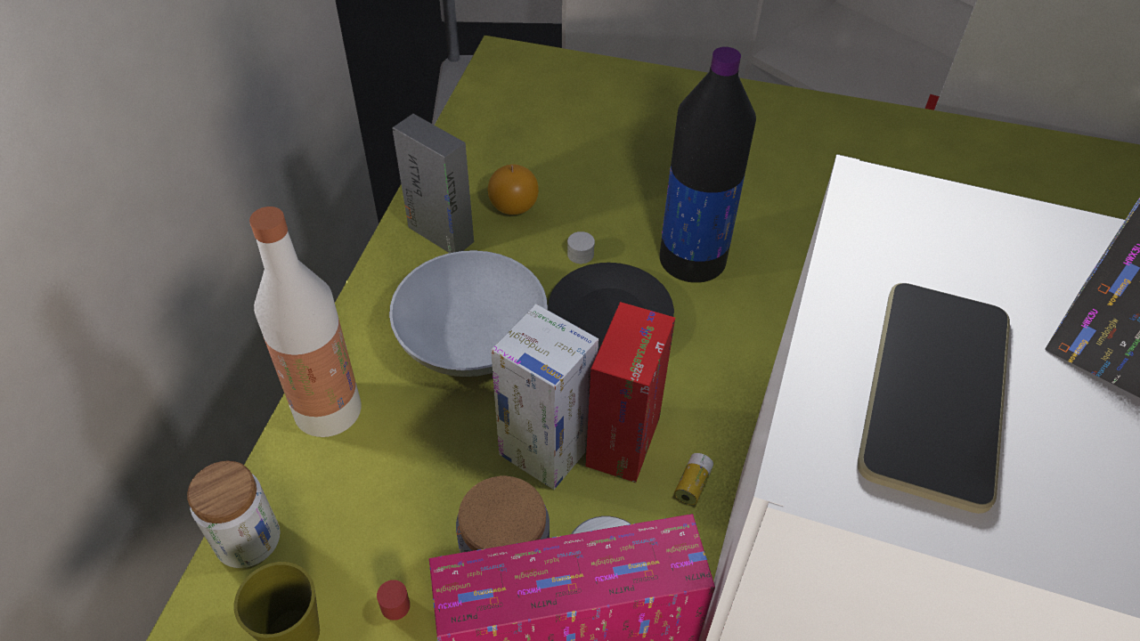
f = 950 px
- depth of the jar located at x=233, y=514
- About 35 in
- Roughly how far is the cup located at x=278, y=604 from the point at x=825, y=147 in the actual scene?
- About 38 in
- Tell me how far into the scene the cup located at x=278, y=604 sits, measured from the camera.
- About 36 in
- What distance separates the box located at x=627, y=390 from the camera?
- About 36 in
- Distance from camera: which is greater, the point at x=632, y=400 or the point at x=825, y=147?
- The point at x=825, y=147
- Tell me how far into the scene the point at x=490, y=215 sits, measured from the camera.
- About 51 in
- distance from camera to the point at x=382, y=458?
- About 41 in
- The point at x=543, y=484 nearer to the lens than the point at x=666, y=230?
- Yes
